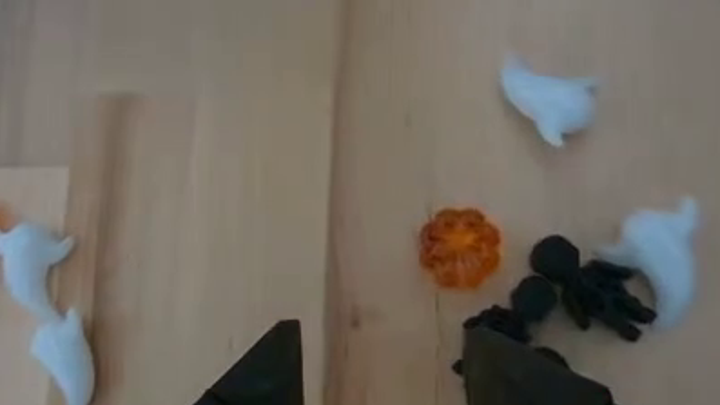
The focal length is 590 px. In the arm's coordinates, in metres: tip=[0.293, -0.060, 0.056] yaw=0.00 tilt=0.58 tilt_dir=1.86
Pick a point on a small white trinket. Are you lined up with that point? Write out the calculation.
Small white trinket: at (655, 251)
Where the gripper would land: (438, 365)
Gap right in the picture ≈ 0.058 m
Gap up in the picture ≈ 0.029 m
Picture right, in the arm's axes = (cos(yaw), sin(yaw)) = (cos(0.00), sin(0.00)) = (1.000, 0.000)
Picture up, in the arm's axes = (-sin(yaw), cos(yaw)) = (0.000, 1.000)
Move = gap right × picture right + gap up × picture up = 0.058 × (1.000, 0.000) + 0.029 × (0.000, 1.000) = (0.058, 0.029) m
Goal = tip + move = (0.293, -0.060) + (0.058, 0.029) = (0.351, -0.031) m
Length of the move = √(0.058² + 0.029²) = 0.065 m
Lined up (within 0.02 m)? 0.065 ≥ 0.02, so no
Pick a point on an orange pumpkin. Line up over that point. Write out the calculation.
Orange pumpkin: at (457, 235)
Where the gripper would land: (438, 365)
Gap right in the picture ≈ 0.007 m
Gap up in the picture ≈ 0.036 m
Picture right, in the arm's axes = (cos(yaw), sin(yaw)) = (cos(0.00), sin(0.00)) = (1.000, 0.000)
Picture up, in the arm's axes = (-sin(yaw), cos(yaw)) = (0.000, 1.000)
Move = gap right × picture right + gap up × picture up = 0.007 × (1.000, 0.000) + 0.036 × (0.000, 1.000) = (0.007, 0.036) m
Goal = tip + move = (0.293, -0.060) + (0.007, 0.036) = (0.300, -0.024) m
Length of the move = √(0.007² + 0.036²) = 0.037 m
Lined up to begin with (within 0.02 m)? 0.037 ≥ 0.02, so no
